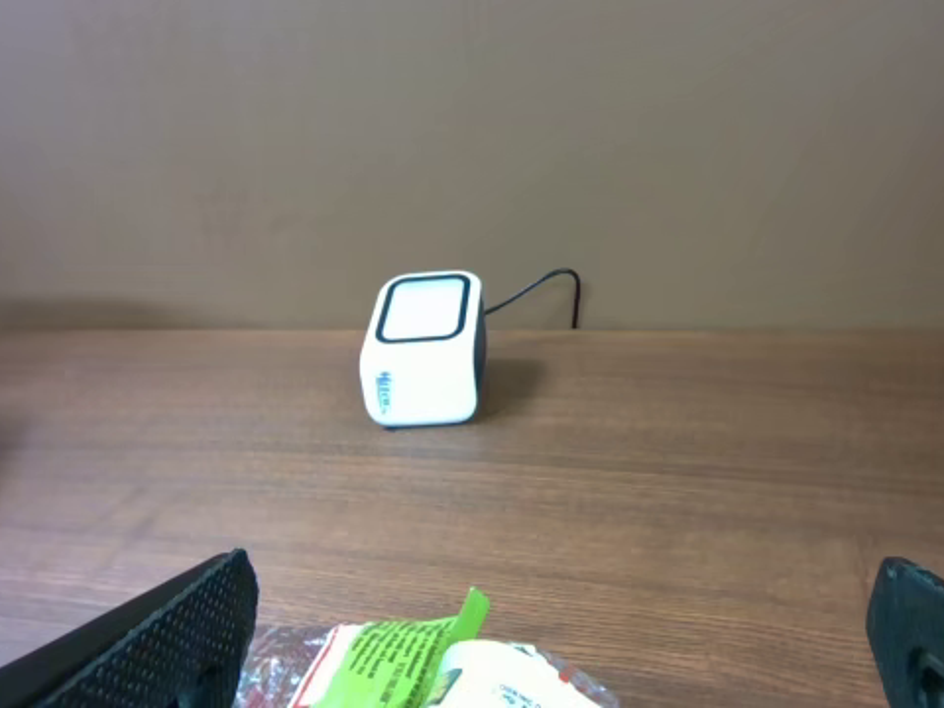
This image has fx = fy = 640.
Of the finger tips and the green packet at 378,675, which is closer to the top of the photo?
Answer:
The finger tips
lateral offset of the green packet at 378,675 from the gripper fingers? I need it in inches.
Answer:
Left 3in
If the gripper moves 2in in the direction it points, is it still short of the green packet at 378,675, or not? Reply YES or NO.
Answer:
YES
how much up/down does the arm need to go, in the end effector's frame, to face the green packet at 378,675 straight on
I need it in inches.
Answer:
Down 6in
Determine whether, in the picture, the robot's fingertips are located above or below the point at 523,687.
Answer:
Above
